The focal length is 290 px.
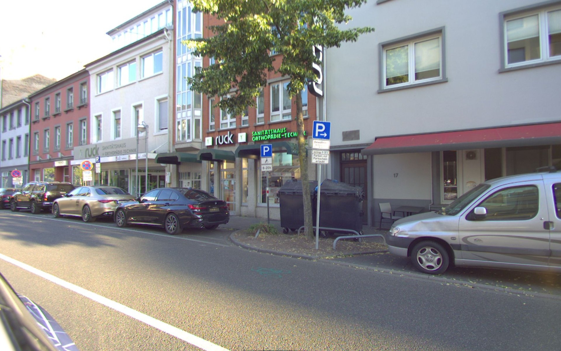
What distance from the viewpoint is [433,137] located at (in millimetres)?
8502

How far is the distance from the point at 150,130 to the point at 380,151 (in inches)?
552

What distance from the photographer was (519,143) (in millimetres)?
6432

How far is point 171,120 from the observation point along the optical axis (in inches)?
640

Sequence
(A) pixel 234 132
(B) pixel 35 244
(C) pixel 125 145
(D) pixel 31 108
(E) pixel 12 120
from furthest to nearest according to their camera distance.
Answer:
(E) pixel 12 120
(D) pixel 31 108
(C) pixel 125 145
(A) pixel 234 132
(B) pixel 35 244

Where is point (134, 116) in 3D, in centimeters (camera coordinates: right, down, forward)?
(-902, -359, 1863)

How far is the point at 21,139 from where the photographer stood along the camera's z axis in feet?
96.5

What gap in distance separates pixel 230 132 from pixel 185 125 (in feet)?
13.5

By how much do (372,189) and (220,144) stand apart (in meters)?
7.41

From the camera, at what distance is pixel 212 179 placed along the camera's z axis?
595 inches

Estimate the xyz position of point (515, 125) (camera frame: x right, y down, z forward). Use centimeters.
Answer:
(648, -129, 790)

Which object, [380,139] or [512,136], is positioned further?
[380,139]

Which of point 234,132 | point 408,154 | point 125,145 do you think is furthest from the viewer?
point 125,145

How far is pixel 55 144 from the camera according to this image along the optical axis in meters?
24.9

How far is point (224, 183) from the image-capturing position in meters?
14.1

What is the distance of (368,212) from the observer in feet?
32.5

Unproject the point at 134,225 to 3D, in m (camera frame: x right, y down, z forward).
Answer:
(-4.86, 1.68, 10.01)

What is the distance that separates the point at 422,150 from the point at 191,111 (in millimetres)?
11076

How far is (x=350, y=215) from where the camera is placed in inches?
308

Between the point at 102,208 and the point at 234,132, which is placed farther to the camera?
the point at 234,132

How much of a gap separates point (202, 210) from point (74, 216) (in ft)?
24.5

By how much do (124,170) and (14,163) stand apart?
20898 millimetres
